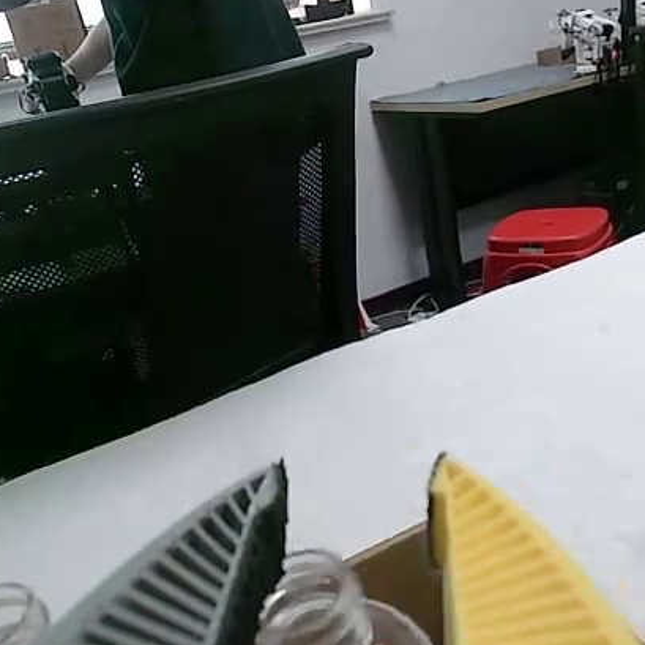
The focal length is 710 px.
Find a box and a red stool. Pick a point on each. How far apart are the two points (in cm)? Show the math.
Box: at (46, 24), depth ≈ 188.2 cm
Red stool: at (533, 242), depth ≈ 166.4 cm
Gap across the image ≈ 136.6 cm
Depth gap = 188.2 - 166.4 = 21.8 cm
Distance = sqrt(gap across the image^2 + depth gap^2) = sqrt(136.6^2 + 21.8^2) = 138.3 cm
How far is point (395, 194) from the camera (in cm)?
238.5
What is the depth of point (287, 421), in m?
0.417
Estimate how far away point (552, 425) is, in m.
0.362
